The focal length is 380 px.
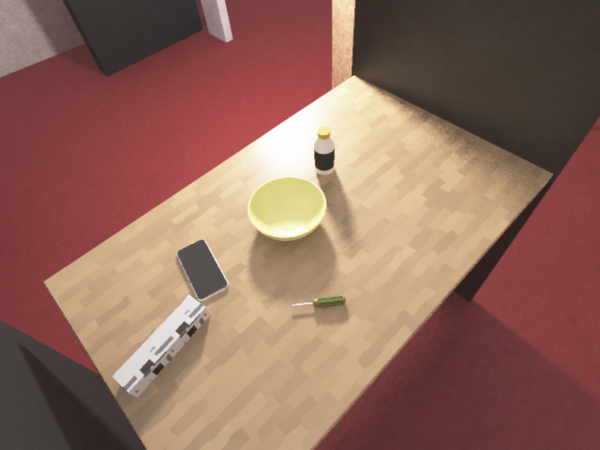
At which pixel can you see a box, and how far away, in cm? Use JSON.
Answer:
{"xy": [161, 347], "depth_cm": 68.9}

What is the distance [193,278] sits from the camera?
2.629 feet

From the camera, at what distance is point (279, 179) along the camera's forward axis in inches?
35.08

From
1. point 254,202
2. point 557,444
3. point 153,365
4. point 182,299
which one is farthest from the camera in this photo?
point 557,444

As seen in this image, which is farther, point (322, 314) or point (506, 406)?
point (506, 406)

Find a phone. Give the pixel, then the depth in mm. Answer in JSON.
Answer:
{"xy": [202, 270], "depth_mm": 812}

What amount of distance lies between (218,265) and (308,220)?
0.224m

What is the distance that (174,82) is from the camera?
250.5 cm

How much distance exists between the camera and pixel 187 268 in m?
0.817

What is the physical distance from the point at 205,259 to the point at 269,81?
1.903 meters

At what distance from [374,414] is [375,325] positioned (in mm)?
718

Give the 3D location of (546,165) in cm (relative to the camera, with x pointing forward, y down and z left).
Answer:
(91.7, -14.3, -59.2)

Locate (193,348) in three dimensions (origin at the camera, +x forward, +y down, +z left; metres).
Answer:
(0.722, 0.233, 0.201)

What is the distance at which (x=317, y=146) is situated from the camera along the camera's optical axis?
0.898 meters

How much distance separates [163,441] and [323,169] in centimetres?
65.3

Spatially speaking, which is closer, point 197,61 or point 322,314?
point 322,314

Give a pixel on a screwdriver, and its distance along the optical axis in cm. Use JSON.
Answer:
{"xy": [326, 302], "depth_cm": 74.1}

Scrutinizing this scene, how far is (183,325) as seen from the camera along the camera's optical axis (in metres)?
0.710

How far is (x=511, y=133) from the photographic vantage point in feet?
3.063

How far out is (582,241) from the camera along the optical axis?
1.616 m

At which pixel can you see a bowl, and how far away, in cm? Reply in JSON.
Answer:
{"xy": [287, 208], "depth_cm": 90.2}
